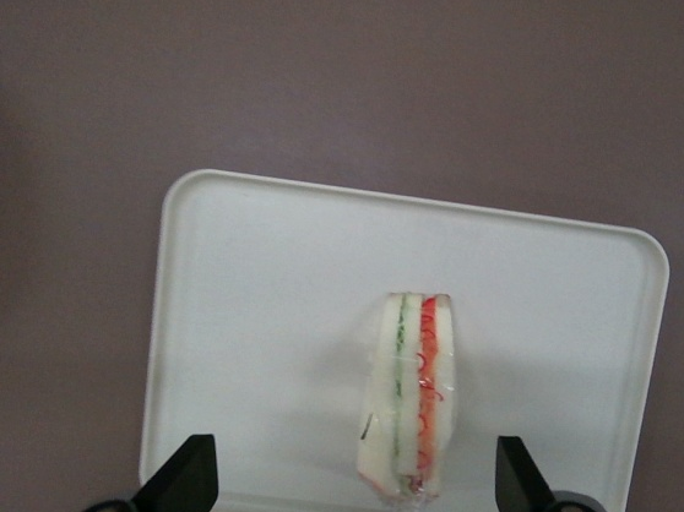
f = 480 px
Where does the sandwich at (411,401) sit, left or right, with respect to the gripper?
Right for the sandwich at (411,401).
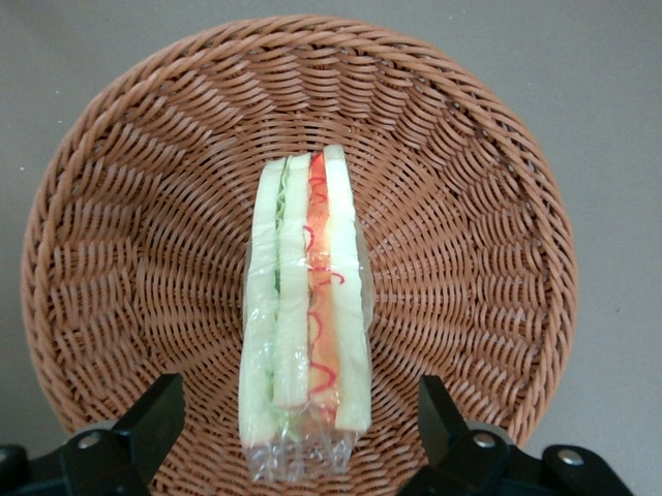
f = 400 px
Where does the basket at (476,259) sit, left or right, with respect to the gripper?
Right for the basket at (476,259).
